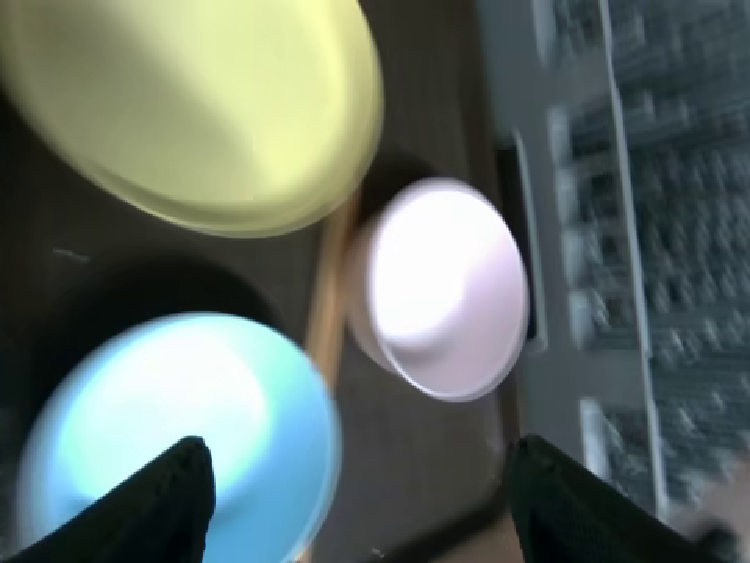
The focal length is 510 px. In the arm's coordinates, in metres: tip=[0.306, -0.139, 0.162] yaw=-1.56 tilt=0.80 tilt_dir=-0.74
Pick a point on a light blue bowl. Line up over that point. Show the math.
Light blue bowl: pixel (202, 374)
Spot straight below the gripper: (144, 384)
Offset right in the picture: about 0.026 m
Offset up in the picture: about 0.004 m
Picture right, in the arm's axes = (cos(yaw), sin(yaw)) = (cos(-1.56), sin(-1.56)) = (0.011, -1.000)
Picture up, in the arm's axes = (-sin(yaw), cos(yaw)) = (1.000, 0.011)
Move = offset right * picture right + offset up * picture up = 0.026 * (0.011, -1.000) + 0.004 * (1.000, 0.011) = (0.004, -0.026) m
Goal = tip + move = (0.306, -0.139) + (0.004, -0.026) = (0.310, -0.165) m
Distance to move = sqrt(0.004^2 + (-0.026)^2) = 0.026 m
Lined up before moving (within 0.02 m)? 0.026 >= 0.02, so no
